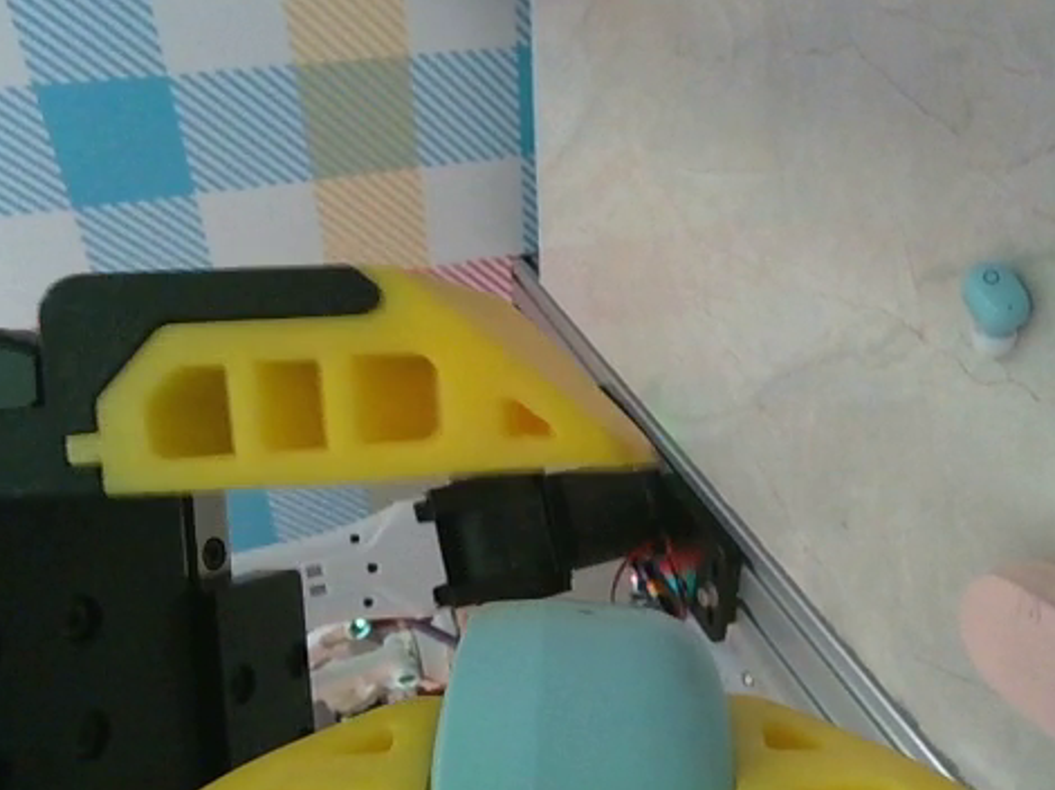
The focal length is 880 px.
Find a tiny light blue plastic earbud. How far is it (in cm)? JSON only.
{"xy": [995, 295], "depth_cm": 24.9}
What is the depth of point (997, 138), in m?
0.252
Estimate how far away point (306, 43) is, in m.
0.646
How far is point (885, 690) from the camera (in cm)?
36.1
